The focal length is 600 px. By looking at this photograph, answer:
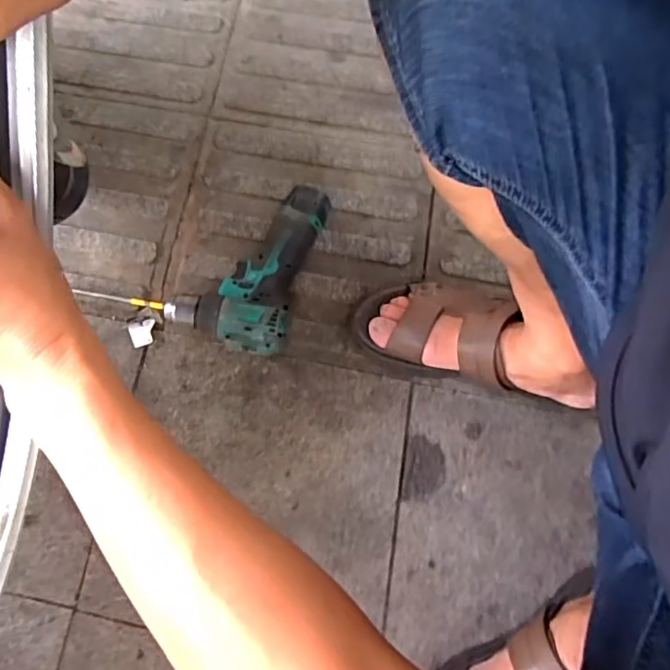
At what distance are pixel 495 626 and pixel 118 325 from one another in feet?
1.62

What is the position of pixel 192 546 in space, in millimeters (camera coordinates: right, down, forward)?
(-63, 88, 255)

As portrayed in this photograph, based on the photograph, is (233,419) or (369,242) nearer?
(233,419)

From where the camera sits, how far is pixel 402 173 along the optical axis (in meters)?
0.78

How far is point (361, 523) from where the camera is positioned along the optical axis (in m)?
0.65

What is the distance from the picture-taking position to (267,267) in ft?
2.19

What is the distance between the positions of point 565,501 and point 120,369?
490 millimetres

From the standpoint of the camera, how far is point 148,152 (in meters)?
0.73

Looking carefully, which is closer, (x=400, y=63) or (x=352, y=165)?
(x=400, y=63)

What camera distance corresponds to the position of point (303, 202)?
2.257ft

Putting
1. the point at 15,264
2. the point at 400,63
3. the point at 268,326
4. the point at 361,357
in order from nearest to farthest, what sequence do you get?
the point at 15,264 < the point at 400,63 < the point at 268,326 < the point at 361,357

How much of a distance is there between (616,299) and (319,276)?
359 millimetres

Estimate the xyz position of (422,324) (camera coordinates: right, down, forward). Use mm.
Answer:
(85, -16, 669)

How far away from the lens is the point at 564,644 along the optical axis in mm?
547

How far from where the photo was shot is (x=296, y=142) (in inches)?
30.17

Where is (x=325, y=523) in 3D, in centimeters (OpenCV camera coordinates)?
(-1.8, 19.1, 64.5)

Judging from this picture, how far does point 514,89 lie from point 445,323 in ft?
1.11

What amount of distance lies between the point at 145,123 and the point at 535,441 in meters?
0.60

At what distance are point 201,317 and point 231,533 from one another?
0.41m

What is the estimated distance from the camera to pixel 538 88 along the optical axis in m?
0.34

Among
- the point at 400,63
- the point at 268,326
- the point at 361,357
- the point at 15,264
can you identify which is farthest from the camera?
the point at 361,357

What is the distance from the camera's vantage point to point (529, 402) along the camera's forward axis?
2.320ft

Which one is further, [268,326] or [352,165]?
[352,165]
